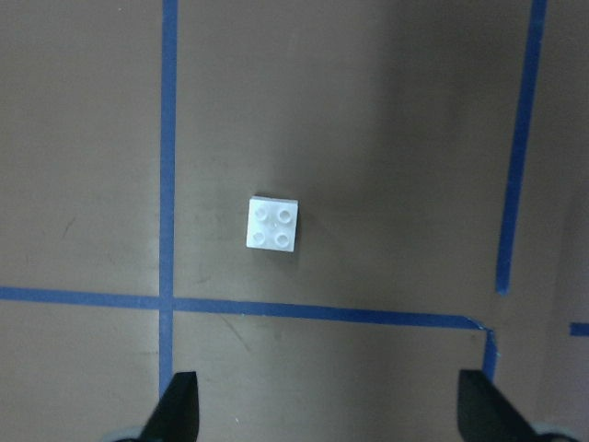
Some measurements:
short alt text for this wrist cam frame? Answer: Small studded brick on taped surface
how far away is the block seen at (273,224) from the camera in this shot
Give it in meters. Round it. Answer: 0.29
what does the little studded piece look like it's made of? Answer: It looks like molded plastic.
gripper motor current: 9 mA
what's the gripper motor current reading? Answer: The gripper motor current reads 9 mA.
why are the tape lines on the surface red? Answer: They aren't red, the tape lines are blue.
Quick one: depth of point (296,38) in meters? Round it. Answer: 0.28
